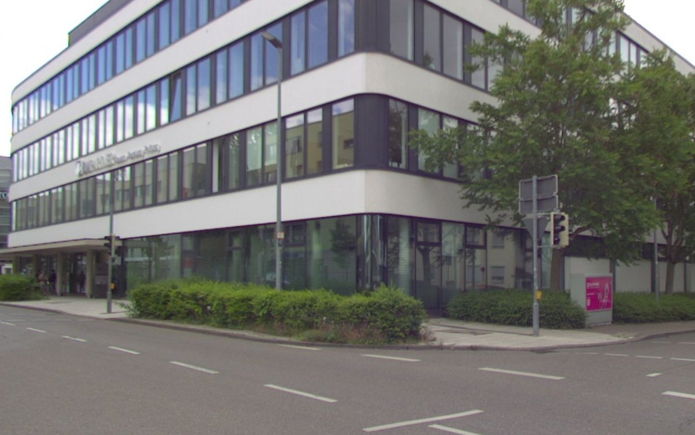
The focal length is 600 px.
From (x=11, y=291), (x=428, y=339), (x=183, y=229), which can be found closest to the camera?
(x=428, y=339)

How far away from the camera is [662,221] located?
60.6 feet

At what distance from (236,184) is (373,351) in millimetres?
14782

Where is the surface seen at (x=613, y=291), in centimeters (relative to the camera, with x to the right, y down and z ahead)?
(888, 240, 1894)

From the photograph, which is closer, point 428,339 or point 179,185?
point 428,339

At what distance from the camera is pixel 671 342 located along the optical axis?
46.8ft

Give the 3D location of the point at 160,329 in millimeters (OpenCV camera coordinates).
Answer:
(-5436, 3251, 18394)

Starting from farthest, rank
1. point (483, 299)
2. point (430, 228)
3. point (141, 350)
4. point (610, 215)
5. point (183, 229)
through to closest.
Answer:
point (183, 229)
point (430, 228)
point (483, 299)
point (610, 215)
point (141, 350)

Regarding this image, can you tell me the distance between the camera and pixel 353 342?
45.6 ft

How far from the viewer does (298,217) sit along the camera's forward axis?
844 inches

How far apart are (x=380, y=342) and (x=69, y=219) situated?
32562 millimetres

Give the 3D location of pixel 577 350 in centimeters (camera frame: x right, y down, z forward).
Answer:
(526, 295, 1302)

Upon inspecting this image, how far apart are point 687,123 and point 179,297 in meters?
17.3

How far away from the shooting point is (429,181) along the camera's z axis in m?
20.6

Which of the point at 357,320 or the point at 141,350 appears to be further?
the point at 357,320

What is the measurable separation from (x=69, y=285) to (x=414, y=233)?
35.9 m

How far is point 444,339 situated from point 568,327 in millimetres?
5006

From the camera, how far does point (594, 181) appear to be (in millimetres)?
17048

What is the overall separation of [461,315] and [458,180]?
4537mm

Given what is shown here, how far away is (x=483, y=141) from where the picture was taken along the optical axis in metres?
20.2

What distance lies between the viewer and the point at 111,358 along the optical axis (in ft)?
35.9

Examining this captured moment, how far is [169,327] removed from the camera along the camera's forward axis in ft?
61.1

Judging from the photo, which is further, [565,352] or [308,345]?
[308,345]
